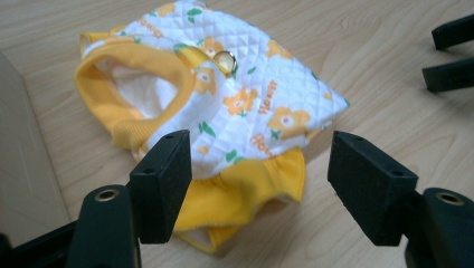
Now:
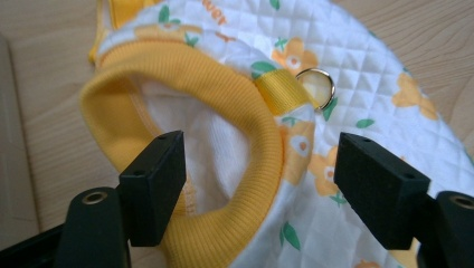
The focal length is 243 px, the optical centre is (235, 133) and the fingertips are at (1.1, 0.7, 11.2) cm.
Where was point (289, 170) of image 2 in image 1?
[196, 87]
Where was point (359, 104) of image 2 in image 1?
[249, 62]
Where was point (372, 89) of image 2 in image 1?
[255, 53]
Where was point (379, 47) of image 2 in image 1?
[255, 30]
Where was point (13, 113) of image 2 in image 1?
[30, 109]
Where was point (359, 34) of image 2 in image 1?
[242, 25]
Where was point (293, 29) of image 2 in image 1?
[205, 32]
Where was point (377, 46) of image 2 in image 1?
[253, 29]
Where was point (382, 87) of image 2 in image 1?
[260, 50]
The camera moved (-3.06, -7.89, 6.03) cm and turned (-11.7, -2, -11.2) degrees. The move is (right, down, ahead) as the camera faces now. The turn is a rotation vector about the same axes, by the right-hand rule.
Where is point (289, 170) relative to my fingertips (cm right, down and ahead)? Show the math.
Same point in image 1: (196, 87)
Lens distortion: small
Without the rotation = (196, 87) rotated by (11.7, 2, 11.2) degrees = (218, 27)
Disparity in y = 27 - 170 = -143 px
Pixels from centre = 27 - 133 = -106 px
Depth = (focal length * move down - pixels from centre * move ahead) / disparity = (243 * (-7.89) - (-106) * 6.03) / (-143) = (-1917.27 - (-639.18)) / (-143) = -1278.09 / (-143) = 8.9 cm
Right of the camera = (x - centre x) * depth / focal length = (289 - 235) * 8.9 / 243 = 2.0 cm
Down from the camera = (y - centre y) * depth / focal length = (170 - 133) * 8.9 / 243 = 1.4 cm
Offset = (right, down, depth) - fingertips = (2.0, 1.4, 8.9) - (1.1, 0.7, 11.2) = (0.9, 0.7, -2.3) cm
Between the fingers? yes
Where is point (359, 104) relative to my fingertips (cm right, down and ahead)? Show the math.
Same point in image 1: (249, 62)
Lens distortion: small
Without the rotation = (249, 62) rotated by (11.7, 2, 11.2) degrees = (279, 9)
Disparity in y = 9 - 104 = -95 px
Pixels from centre = 9 - 133 = -124 px
Depth = (focal length * move down - pixels from centre * move ahead) / disparity = (243 * (-7.89) - (-124) * 6.03) / (-95) = (-1917.27 - (-747.72)) / (-95) = -1169.55 / (-95) = 12.3 cm
Right of the camera = (x - centre x) * depth / focal length = (359 - 235) * 12.3 / 243 = 6.3 cm
Down from the camera = (y - centre y) * depth / focal length = (104 - 133) * 12.3 / 243 = -1.5 cm
Offset = (right, down, depth) - fingertips = (6.3, -1.5, 12.3) - (1.1, 0.7, 11.2) = (5.2, -2.2, 1.1) cm
Between the fingers? no
